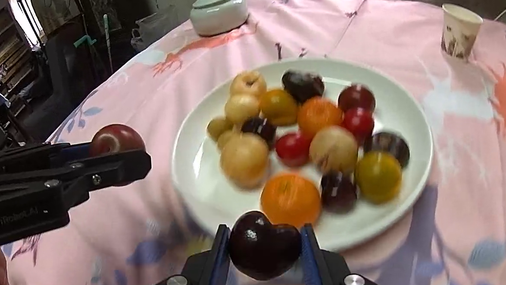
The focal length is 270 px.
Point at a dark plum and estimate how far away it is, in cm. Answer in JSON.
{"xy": [264, 250], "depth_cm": 11.0}
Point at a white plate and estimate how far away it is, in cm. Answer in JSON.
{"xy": [213, 201], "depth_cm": 23.9}
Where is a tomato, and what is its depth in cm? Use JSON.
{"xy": [357, 121], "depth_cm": 23.2}
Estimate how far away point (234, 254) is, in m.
0.113
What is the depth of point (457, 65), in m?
0.314
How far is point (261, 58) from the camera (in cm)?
41.7
